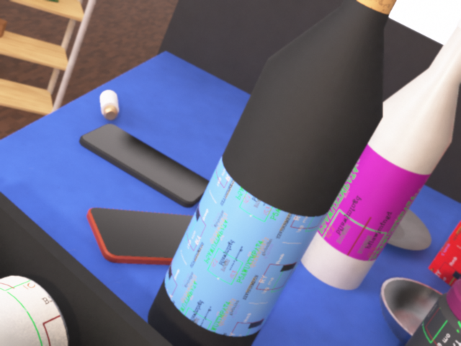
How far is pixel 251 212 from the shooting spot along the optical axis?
46.5cm

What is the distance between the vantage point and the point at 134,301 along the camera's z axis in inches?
22.20

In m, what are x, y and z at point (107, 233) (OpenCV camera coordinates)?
(-0.111, 0.054, 0.615)

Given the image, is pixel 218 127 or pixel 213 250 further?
pixel 218 127

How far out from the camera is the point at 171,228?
665 millimetres

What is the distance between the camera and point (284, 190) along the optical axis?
1.487 feet

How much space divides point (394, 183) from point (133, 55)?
229.5cm

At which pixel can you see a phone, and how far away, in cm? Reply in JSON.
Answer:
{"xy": [146, 164], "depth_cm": 75.3}

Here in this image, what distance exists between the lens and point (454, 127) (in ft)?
3.444

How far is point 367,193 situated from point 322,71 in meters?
0.265

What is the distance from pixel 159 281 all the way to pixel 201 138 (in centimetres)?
32.6

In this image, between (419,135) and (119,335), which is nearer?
(119,335)

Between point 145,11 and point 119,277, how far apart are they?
117.45 inches

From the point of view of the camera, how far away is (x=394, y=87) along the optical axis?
1.052m

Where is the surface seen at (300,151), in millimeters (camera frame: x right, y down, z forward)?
(45, -14, 440)

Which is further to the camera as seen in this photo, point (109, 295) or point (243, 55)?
point (243, 55)

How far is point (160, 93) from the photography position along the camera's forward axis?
964mm

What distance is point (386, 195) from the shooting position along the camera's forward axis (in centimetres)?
66.3
